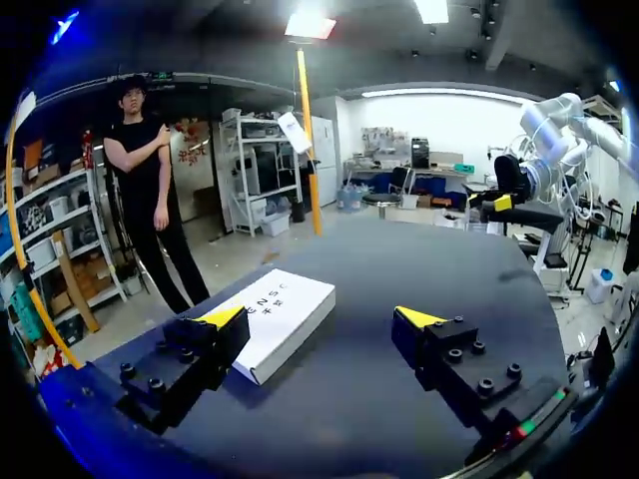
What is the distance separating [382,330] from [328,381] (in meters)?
0.116

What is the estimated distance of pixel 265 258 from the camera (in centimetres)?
236.8

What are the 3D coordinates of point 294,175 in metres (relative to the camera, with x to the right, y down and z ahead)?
(-0.498, -1.086, 3.744)

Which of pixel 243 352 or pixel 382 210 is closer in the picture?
pixel 243 352

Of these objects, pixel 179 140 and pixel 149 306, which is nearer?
pixel 149 306

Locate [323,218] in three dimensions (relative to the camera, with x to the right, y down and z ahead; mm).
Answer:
(47, -285, 3681)

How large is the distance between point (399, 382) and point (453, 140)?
492.9 cm

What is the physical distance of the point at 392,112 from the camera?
4.135 meters

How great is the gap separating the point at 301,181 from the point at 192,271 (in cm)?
294.2

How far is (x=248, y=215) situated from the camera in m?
2.997

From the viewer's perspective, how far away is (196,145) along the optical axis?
2.622 metres

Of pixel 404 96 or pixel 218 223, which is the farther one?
pixel 404 96

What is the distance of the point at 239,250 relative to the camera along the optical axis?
8.691ft

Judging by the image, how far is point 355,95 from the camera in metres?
4.338

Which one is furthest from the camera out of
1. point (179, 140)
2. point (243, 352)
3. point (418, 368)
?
point (179, 140)

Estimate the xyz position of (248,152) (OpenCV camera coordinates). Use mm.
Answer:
(-1104, -1242, 2886)

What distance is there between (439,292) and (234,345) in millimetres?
377

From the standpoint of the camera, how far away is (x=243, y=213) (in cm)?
306.7

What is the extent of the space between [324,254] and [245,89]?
13.323ft

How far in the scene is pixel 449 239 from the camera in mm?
559

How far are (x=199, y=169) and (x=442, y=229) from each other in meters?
3.289

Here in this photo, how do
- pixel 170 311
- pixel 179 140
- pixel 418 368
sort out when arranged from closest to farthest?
pixel 418 368 < pixel 170 311 < pixel 179 140

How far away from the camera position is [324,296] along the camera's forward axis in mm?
315
